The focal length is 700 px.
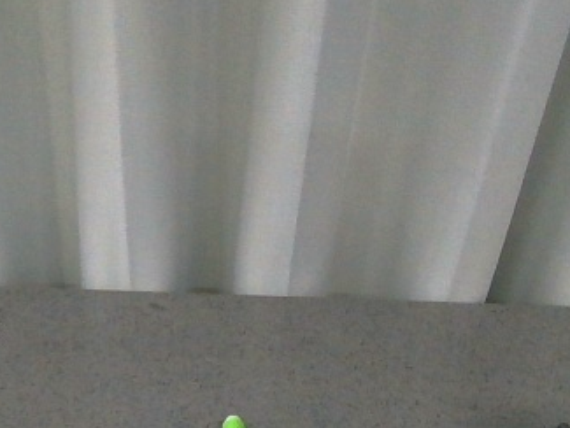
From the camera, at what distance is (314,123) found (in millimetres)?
588

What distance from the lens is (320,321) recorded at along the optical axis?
2.079ft

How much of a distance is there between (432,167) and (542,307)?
184 mm

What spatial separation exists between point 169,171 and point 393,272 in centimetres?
24.5

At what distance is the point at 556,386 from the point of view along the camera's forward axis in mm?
584

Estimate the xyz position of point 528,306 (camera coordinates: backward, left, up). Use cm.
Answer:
(-70.2, -23.2, -9.0)

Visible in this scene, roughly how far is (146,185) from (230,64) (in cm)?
12.2

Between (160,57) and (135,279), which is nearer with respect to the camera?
(160,57)

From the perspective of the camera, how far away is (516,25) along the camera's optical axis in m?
0.575

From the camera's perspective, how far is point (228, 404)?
510 millimetres

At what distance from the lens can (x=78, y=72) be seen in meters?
0.558

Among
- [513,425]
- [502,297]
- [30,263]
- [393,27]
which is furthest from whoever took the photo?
[502,297]

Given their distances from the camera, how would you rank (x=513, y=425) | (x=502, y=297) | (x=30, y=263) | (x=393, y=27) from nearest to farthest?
(x=513, y=425)
(x=393, y=27)
(x=30, y=263)
(x=502, y=297)

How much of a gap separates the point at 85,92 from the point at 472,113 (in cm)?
31.7

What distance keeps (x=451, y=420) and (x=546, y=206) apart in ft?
0.848

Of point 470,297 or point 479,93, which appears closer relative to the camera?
point 479,93

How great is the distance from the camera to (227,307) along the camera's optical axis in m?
0.638

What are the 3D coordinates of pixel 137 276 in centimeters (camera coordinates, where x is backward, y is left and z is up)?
(-63.4, 13.6, -5.7)

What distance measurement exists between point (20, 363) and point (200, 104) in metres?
0.262

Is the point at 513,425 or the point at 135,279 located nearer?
the point at 513,425

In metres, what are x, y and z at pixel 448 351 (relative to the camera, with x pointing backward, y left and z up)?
(-0.612, -0.138, -0.119)

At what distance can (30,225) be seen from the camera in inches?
25.15

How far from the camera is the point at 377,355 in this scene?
596 mm
